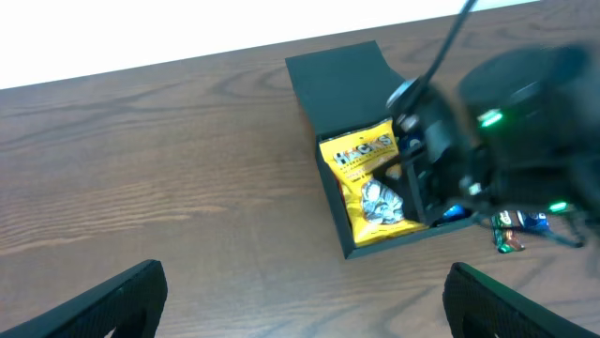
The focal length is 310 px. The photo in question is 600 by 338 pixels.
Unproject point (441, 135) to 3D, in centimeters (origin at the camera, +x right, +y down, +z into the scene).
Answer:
(12.7, -3.1, 27.7)

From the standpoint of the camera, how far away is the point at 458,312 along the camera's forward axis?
0.09 meters

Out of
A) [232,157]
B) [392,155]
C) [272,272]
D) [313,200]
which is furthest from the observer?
[232,157]

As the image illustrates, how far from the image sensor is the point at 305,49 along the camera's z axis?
64.9 centimetres

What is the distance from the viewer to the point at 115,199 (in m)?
0.51

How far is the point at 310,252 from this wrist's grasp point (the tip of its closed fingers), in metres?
0.39

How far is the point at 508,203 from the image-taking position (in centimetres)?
22.7

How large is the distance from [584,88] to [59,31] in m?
0.74

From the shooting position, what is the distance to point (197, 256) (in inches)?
18.47

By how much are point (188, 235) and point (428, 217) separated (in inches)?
14.30

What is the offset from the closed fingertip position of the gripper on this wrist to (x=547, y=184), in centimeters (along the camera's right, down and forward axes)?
(16.2, -2.4, 10.2)

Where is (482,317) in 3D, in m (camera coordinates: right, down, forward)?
(0.046, 0.038, 0.076)

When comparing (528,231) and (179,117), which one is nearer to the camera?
(528,231)

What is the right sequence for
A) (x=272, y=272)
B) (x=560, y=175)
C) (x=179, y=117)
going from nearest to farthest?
(x=560, y=175) → (x=272, y=272) → (x=179, y=117)

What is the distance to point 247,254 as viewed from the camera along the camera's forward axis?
46.9 cm

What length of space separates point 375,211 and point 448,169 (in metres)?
0.15

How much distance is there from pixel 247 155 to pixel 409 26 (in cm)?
46.3

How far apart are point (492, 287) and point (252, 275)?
422mm

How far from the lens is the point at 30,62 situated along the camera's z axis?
58.8cm

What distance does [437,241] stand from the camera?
472 millimetres

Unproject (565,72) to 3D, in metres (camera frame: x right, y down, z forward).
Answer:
(0.143, -0.052, 0.163)

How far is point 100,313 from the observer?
0.220 ft

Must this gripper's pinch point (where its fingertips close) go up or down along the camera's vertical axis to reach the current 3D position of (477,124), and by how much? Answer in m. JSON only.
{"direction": "up", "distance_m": 0.062}

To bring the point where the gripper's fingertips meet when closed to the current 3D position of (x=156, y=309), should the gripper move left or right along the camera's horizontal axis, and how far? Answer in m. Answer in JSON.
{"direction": "left", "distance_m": 0.043}

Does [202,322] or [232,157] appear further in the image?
[232,157]

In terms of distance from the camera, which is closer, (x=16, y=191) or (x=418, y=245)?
(x=418, y=245)

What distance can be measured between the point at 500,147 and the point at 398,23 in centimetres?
58.6
